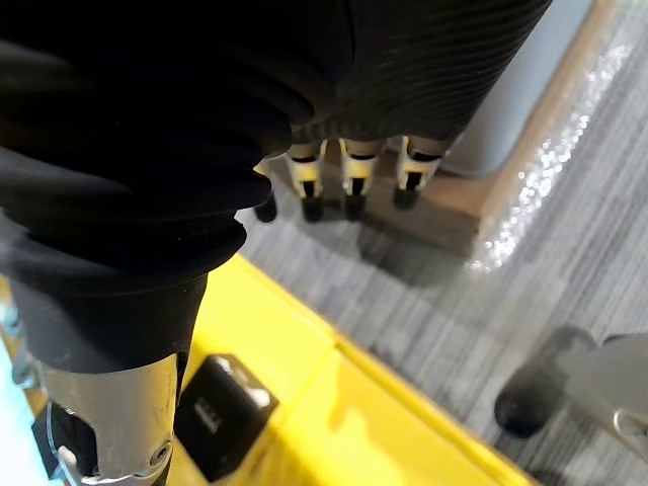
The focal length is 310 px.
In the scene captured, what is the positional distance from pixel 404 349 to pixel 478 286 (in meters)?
0.171

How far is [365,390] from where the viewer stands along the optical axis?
0.368m

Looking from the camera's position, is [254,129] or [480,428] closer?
[254,129]

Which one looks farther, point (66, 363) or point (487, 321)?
point (487, 321)

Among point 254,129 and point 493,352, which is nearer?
point 254,129

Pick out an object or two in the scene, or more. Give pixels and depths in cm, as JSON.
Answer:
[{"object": "grey floor", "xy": [485, 334], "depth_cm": 51.3}]

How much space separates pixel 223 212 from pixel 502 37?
3.07 inches

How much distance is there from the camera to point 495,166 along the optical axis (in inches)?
15.66

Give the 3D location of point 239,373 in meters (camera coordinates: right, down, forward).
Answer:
(-0.102, 0.155, 0.402)

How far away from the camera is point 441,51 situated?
7.7 centimetres

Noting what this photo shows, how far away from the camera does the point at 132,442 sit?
2.83 inches

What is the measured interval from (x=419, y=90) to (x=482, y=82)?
0.017m

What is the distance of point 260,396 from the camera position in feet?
1.252

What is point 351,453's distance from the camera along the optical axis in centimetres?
35.5

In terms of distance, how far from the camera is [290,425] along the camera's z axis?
388 millimetres

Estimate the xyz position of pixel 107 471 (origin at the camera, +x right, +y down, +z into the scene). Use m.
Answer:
(-0.050, 0.051, 0.071)

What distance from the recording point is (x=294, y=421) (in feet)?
1.272

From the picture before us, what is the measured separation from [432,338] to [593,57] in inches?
22.95
